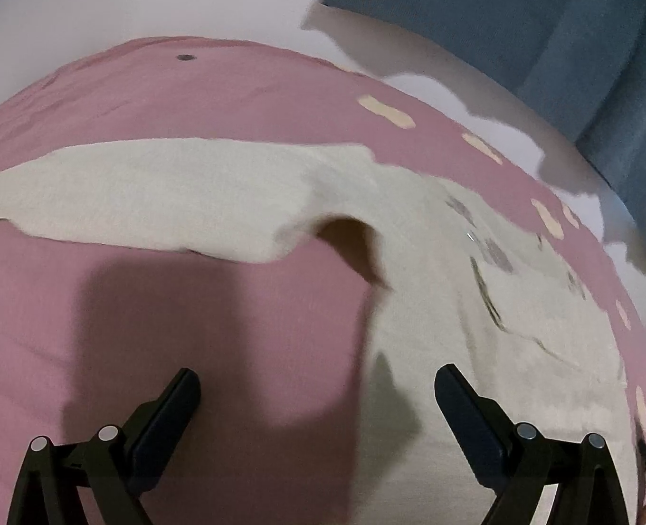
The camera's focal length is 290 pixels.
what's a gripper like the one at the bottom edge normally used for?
It's used to grasp and hold objects so they can be moved.
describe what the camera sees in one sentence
A cream-coloured garment with some faint markings lies on a pink cloth with pale patches, with a gripper's black jaws at the bottom and blue fabric at the top right.
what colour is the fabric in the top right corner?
Dark greyish blue
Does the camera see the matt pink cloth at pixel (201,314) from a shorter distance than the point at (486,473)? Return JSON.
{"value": false}
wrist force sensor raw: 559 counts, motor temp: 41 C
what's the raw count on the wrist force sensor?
559 counts
